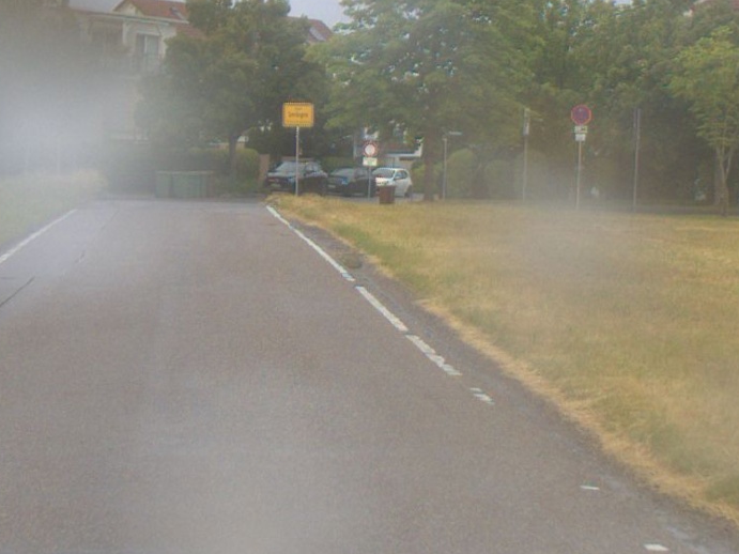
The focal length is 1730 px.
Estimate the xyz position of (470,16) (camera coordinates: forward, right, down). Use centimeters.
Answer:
(5155, 302, -743)

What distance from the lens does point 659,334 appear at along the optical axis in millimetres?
14735

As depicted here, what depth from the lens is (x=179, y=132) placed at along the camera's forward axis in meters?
73.6

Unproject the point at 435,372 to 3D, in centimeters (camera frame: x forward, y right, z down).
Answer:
(1268, 48, 66)

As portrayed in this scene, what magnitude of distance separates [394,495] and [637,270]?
1378 cm

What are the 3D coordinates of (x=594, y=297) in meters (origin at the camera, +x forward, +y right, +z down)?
(17.91, 2.29, 0.20)

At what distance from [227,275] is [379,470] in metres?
12.3

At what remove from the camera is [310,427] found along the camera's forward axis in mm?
9957

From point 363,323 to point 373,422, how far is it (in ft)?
19.2

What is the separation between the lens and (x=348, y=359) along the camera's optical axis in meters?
13.2

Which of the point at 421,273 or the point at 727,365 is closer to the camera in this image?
the point at 727,365

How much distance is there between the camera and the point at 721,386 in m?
11.5

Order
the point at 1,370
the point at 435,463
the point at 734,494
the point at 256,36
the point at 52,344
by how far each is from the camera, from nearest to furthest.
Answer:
the point at 734,494 < the point at 435,463 < the point at 1,370 < the point at 52,344 < the point at 256,36

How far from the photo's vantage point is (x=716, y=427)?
386 inches

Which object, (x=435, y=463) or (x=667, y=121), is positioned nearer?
(x=435, y=463)

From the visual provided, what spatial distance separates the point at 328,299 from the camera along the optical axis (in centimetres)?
1826

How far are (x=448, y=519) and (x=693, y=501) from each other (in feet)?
4.61

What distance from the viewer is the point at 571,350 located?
13.8 m

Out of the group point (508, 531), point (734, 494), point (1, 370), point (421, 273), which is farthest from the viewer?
point (421, 273)

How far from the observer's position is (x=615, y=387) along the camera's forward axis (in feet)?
38.2

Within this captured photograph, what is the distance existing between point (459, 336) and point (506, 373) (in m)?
2.38

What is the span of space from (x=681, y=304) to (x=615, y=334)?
2418 millimetres

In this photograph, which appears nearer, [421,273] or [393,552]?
[393,552]
